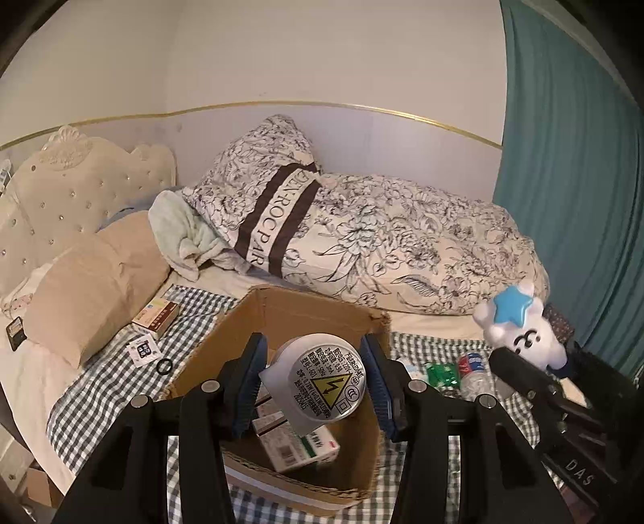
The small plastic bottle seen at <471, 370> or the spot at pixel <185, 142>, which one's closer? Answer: The small plastic bottle seen at <471, 370>
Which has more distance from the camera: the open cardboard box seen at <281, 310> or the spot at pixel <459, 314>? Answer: The spot at pixel <459, 314>
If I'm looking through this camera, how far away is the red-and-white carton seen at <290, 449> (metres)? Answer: 0.225 metres
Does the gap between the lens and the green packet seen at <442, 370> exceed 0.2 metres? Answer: Yes
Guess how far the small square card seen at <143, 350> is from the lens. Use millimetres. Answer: 403 millimetres
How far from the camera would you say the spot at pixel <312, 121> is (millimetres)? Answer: 1109 millimetres
